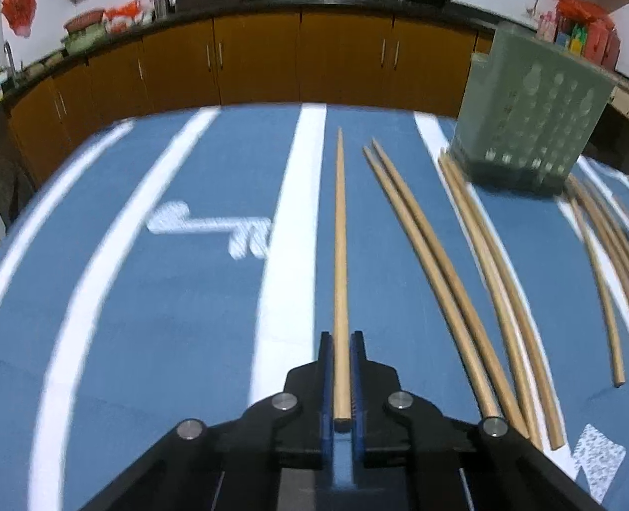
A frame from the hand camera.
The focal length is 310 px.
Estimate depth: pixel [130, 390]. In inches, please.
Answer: ~4.9 in
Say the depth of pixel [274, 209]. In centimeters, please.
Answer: ~21.3 cm
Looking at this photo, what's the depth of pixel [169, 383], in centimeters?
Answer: ~12.9 cm
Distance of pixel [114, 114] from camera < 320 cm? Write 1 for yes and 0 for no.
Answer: 1
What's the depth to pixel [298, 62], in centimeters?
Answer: ~115.2 cm
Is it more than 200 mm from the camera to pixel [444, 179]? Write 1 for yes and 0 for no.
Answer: 1
